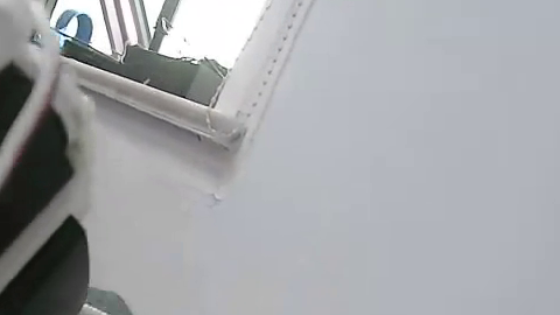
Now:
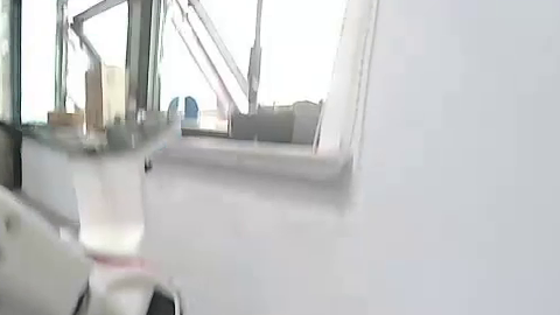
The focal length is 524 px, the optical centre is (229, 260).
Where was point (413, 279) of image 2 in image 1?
[270, 275]
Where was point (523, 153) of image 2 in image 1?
[419, 175]
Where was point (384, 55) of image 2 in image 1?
[313, 32]
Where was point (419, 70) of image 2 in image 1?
[344, 60]
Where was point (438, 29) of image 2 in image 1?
[376, 24]
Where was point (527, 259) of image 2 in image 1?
[390, 283]
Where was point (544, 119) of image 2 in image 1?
[450, 147]
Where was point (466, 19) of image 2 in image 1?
[407, 22]
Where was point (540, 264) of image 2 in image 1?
[401, 291]
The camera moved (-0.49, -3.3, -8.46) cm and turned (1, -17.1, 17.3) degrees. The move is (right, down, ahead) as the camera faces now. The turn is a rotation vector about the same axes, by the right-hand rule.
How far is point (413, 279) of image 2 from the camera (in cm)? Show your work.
In image 1: (270, 275)
Lens distortion: small
Corrected for the turn = (270, 275) rotated by (-1, 17.1, -17.3) degrees = (438, 247)
Disparity in y = 247 - 279 = -32 px
Pixels from centre = 247 - 260 = -13 px
Depth = (focal length × move down - pixels from centre × move ahead) / disparity = (524 × (-3.3) - (-13) × (-8.46)) / (-32) = (-1729.2 - 109.98) / (-32) = -1839.18 / (-32) = 57.5 cm
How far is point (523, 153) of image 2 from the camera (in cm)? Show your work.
In image 1: (419, 175)
Lens distortion: small
Corrected for the turn = (419, 175) rotated by (-1, 17.1, -17.3) degrees = (579, 84)
Disparity in y = 84 - 153 = -69 px
Pixels from centre = 84 - 260 = -176 px
Depth = (focal length × move down - pixels from centre × move ahead) / disparity = (524 × (-3.3) - (-176) × (-8.46)) / (-69) = (-1729.2 - 1488.96) / (-69) = -3218.16 / (-69) = 46.6 cm
